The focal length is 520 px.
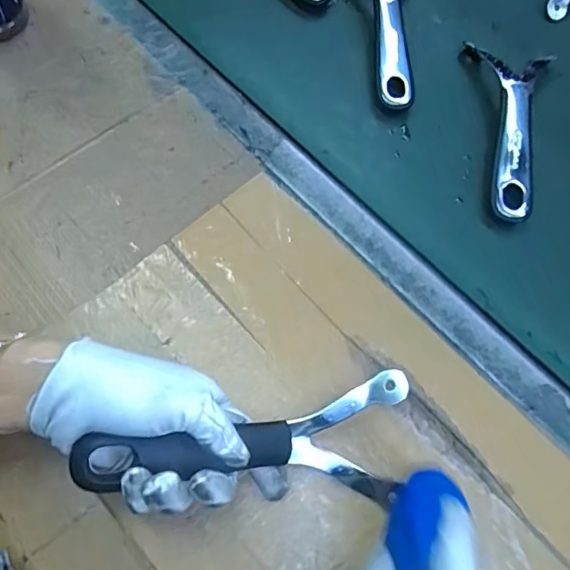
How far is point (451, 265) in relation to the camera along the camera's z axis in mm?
421

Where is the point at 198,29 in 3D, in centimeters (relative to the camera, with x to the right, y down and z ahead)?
(-8.8, -26.0, 52.2)

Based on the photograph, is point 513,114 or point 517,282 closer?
point 517,282

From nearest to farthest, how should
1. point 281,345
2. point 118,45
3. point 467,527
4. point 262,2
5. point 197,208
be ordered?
point 467,527, point 281,345, point 197,208, point 118,45, point 262,2

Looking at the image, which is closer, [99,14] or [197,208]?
[197,208]

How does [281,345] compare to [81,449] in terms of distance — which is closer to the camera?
[81,449]

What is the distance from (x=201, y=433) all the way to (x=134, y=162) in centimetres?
25.1

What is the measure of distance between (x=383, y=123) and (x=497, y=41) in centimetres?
18.1

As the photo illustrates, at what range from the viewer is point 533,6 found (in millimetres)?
551

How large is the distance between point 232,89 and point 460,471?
0.369m

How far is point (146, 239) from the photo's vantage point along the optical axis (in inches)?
16.25

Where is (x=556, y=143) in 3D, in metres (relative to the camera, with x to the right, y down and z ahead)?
(0.242, -0.127, 0.464)

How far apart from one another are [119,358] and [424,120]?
337 mm

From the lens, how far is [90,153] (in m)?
0.443

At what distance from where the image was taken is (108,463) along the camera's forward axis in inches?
12.27

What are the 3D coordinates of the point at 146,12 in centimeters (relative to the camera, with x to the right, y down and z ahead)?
(-13.9, -27.5, 51.7)

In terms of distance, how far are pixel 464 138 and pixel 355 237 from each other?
0.481 feet

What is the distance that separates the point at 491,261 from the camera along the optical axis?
424mm

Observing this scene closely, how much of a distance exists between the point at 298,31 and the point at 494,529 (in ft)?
1.501

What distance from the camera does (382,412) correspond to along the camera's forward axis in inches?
14.39

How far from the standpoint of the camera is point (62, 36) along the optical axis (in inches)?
19.63

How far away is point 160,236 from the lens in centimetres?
41.4

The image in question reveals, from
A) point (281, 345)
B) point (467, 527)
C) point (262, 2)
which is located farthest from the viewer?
point (262, 2)
